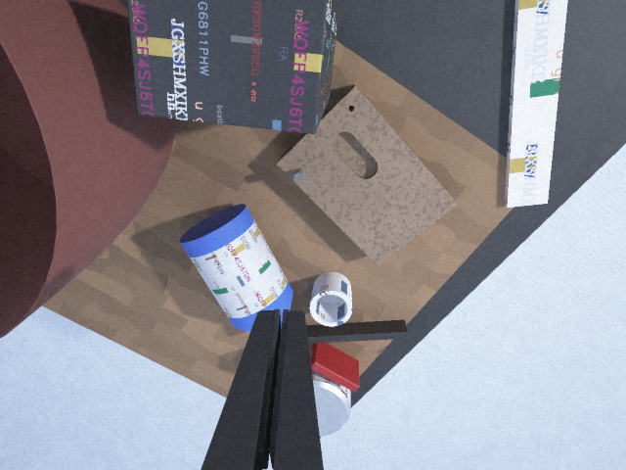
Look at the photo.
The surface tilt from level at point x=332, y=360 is 90 degrees.
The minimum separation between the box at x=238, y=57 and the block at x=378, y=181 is 6 millimetres.
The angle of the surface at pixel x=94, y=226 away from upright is 1 degree.
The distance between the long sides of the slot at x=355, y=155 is 20 millimetres.
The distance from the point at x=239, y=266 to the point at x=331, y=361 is 155 millimetres.
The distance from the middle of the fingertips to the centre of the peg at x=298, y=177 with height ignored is 27 millimetres.
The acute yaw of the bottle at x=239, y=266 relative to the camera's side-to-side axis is 65 degrees.
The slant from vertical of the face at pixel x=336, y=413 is 90 degrees.
